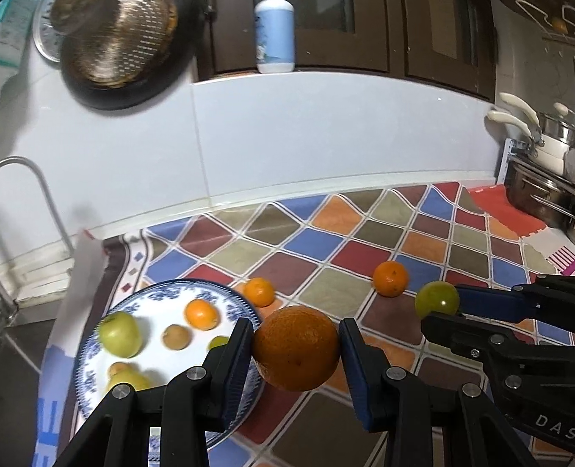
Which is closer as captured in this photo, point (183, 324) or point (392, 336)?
point (392, 336)

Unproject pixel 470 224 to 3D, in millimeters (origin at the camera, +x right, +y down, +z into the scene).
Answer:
(354, -27, 415)

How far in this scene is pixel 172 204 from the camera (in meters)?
0.40

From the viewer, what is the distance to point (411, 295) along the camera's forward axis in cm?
28.0

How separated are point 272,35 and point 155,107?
0.671 feet

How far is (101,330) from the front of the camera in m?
0.20

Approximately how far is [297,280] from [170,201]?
248 millimetres

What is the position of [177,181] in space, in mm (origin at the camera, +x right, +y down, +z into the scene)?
(-176, -86, 386)

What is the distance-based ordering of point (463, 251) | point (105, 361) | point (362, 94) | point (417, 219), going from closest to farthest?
point (105, 361) → point (463, 251) → point (362, 94) → point (417, 219)

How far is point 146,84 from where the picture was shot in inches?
10.95

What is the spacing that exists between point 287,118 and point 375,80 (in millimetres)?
173

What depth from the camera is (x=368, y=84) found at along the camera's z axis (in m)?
0.38

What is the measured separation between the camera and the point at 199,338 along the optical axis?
9.48 inches

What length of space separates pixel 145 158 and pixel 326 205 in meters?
0.30

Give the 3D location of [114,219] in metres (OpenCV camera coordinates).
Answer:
(-0.299, -0.032, 0.380)

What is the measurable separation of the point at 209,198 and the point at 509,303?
41.4 centimetres

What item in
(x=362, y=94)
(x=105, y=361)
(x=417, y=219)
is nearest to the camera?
(x=105, y=361)

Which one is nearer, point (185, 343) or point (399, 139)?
point (185, 343)

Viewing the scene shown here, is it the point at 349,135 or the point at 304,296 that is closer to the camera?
the point at 304,296

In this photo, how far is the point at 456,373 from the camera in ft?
0.60

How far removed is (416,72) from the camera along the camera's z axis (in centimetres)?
44.1

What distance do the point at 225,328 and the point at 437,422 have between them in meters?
0.23

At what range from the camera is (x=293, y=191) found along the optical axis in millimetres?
441
